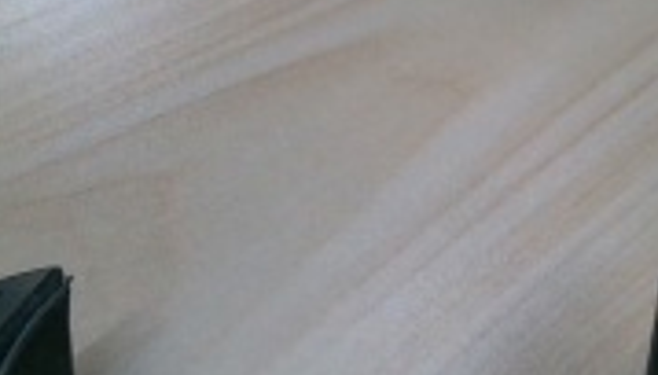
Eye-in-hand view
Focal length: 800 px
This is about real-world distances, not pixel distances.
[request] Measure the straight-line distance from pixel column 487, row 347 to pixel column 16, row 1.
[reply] Roughly 0.102 m.
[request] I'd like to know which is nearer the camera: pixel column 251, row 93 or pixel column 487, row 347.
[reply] Pixel column 487, row 347.
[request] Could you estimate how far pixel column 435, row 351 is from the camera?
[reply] Roughly 0.113 m.
